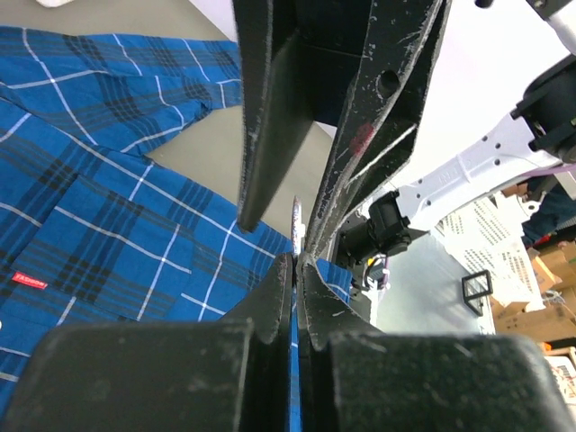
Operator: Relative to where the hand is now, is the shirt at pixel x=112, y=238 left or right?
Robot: left
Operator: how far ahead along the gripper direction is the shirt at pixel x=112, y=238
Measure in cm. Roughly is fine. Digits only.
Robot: 13
